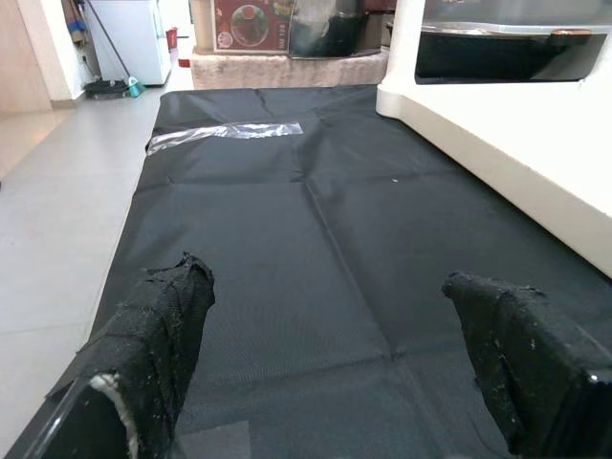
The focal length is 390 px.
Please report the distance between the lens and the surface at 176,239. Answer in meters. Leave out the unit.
0.282

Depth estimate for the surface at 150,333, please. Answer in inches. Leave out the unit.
2.7

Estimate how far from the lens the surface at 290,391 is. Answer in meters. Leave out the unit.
0.181

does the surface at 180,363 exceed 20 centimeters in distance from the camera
No

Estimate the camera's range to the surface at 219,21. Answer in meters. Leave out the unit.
0.936

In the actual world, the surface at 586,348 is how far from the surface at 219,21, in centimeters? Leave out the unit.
105.1

